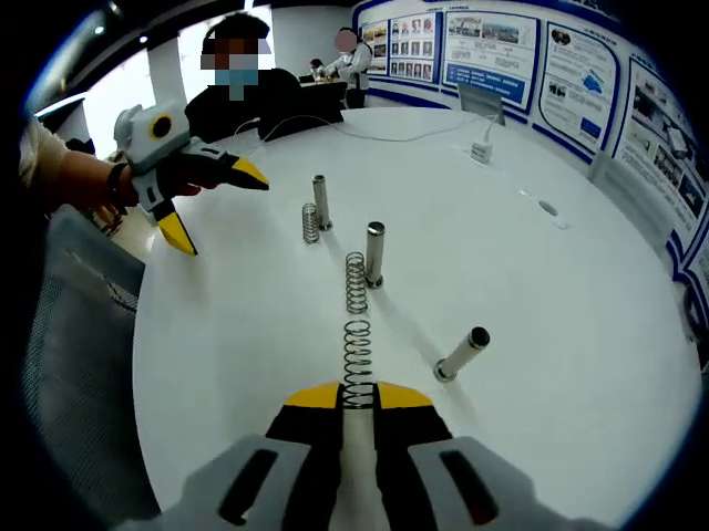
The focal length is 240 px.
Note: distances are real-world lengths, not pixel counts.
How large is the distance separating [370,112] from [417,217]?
60.1 cm

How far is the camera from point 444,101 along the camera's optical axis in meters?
2.066

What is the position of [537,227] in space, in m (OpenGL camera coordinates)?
(0.250, 0.065, -0.253)

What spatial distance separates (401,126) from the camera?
508mm

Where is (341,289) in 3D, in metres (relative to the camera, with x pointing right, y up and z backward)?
(-0.014, -0.013, -0.190)

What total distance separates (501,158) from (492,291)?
41.6 centimetres

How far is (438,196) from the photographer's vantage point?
0.928 feet

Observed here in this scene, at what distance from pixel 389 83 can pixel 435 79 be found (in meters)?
1.044

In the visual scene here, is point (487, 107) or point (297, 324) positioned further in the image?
point (487, 107)

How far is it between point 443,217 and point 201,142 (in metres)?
0.302

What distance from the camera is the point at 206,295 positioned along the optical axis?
184 millimetres

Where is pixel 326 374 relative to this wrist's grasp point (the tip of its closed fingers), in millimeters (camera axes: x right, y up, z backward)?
(-26, -6, -20)

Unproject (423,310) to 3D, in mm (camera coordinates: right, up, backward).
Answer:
(51, -29, -177)

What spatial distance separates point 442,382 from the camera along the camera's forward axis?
14.0 centimetres

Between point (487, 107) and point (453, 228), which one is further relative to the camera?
point (487, 107)

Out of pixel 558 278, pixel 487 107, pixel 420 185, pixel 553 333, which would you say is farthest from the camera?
pixel 487 107

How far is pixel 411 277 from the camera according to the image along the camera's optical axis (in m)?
0.197

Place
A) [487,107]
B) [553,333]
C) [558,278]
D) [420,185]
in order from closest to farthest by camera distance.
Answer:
[553,333] → [558,278] → [420,185] → [487,107]

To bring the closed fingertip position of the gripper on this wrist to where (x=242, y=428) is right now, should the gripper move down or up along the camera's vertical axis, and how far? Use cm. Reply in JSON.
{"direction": "down", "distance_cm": 4.1}

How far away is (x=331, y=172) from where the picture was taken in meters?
0.326

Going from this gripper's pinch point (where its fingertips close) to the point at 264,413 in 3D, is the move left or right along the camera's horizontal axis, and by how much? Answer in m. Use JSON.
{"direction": "left", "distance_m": 0.066}

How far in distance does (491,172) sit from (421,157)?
13.6 cm

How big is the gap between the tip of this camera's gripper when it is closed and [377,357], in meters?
0.029

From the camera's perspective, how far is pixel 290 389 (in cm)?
13.7

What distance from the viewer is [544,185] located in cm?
35.3

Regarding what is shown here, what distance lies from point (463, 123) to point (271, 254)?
0.779m

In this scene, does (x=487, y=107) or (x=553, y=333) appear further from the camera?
(x=487, y=107)
